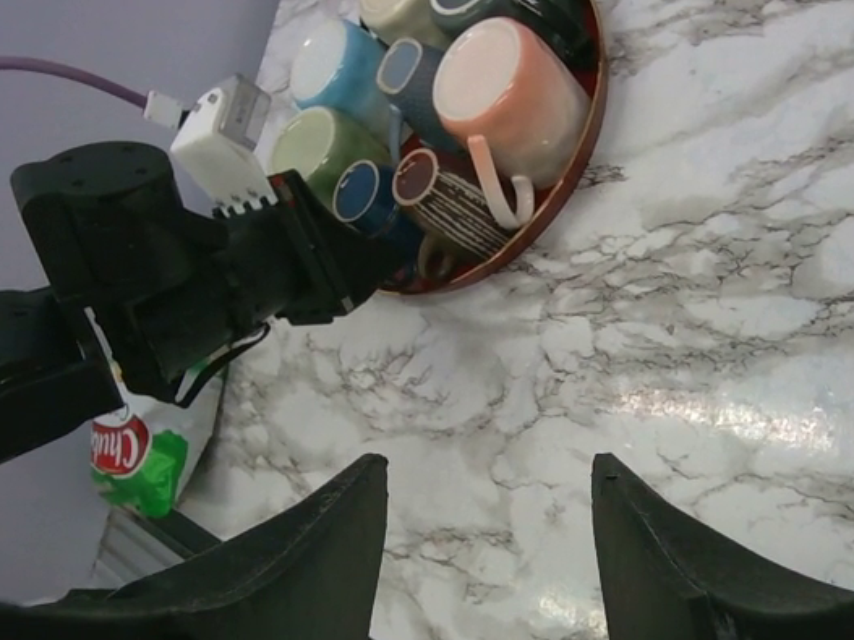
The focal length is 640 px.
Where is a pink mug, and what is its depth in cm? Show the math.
Pixel: (511, 102)
Opposite edges: (452, 43), (558, 178)
Apparent span = sqrt((558 - 452)^2 + (178 - 43)^2) = 172 px
Real span: about 11.5 cm
Distance = focal length * real span / apparent span = 640 * 11.5 / 172 = 42.8 cm
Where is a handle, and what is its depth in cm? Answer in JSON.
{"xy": [506, 219], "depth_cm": 44.5}
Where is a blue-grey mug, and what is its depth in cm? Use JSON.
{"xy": [409, 65], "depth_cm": 45.4}
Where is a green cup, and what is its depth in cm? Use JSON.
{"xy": [320, 143], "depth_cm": 49.5}
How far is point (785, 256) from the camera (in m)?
0.368
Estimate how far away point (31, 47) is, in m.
0.633
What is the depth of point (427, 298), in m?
0.530
